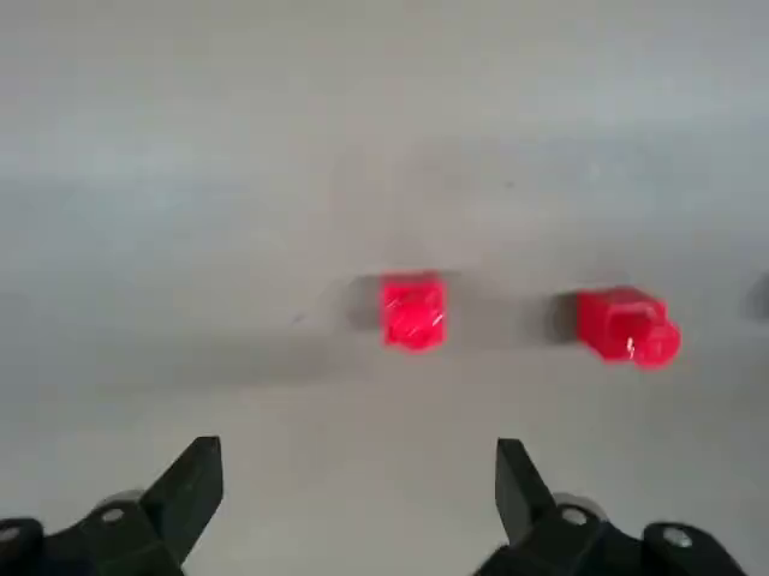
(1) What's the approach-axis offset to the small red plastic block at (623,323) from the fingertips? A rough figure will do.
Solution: It's 10 centimetres.
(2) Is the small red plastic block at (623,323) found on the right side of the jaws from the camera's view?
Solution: Yes.
